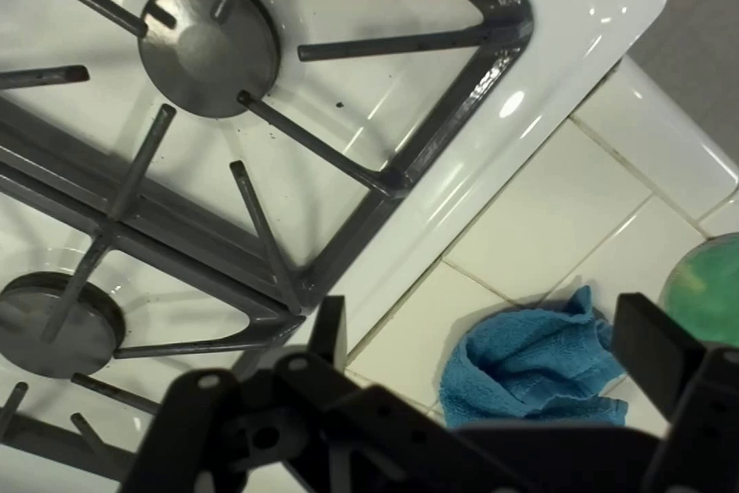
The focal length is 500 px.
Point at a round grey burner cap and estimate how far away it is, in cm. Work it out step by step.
Pixel: (210, 57)
Opposite edges: (141, 58), (280, 58)
Span in pixels = 280 − 141 = 139 px
Real span ≈ 6.9 cm
Depth = focal length × real span ÷ span in pixels = 500 × 6.9 ÷ 139 = 24.8 cm
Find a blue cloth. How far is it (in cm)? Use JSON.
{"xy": [532, 365], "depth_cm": 35.1}
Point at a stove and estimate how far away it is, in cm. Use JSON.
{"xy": [195, 149], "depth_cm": 31.4}
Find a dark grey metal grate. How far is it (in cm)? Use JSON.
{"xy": [70, 182], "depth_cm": 28.0}
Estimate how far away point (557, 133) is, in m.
0.290
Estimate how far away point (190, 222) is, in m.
0.319
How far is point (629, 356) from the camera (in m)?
0.149
